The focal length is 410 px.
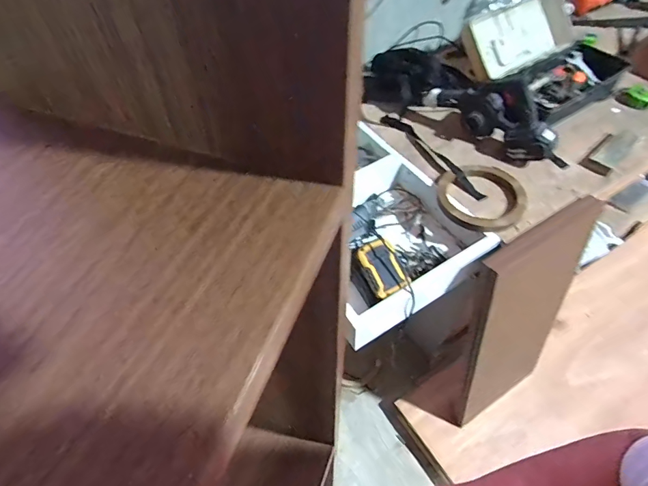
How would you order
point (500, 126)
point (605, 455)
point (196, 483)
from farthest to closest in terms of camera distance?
point (500, 126), point (605, 455), point (196, 483)

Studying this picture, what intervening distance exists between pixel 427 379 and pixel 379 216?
660mm

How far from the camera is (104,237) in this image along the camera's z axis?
0.194 meters

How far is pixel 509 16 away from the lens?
118.0cm

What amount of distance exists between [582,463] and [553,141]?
0.792 metres

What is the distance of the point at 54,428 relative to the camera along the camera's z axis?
143 mm

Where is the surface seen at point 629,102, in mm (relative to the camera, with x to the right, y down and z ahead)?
(853, -394, 1144)

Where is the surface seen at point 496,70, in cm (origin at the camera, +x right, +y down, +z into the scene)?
(51.5, -51.4, 122.1)

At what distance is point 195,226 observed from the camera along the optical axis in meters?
0.198

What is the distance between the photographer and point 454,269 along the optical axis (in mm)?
970

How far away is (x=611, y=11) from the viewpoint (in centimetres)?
157.2

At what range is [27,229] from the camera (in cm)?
19.9

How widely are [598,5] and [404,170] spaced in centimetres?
121.3

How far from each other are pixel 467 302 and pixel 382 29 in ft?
2.726

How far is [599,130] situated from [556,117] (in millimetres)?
136

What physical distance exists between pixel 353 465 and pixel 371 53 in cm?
133.6

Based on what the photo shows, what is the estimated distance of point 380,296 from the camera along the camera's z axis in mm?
828

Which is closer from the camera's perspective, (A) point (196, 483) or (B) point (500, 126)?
(A) point (196, 483)

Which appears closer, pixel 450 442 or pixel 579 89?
pixel 579 89

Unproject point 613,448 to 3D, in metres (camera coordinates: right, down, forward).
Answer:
(0.276, 0.196, 0.390)

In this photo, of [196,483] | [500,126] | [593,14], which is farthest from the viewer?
[593,14]

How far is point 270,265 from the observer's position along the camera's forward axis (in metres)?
0.184

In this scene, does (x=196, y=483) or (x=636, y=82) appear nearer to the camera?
(x=196, y=483)
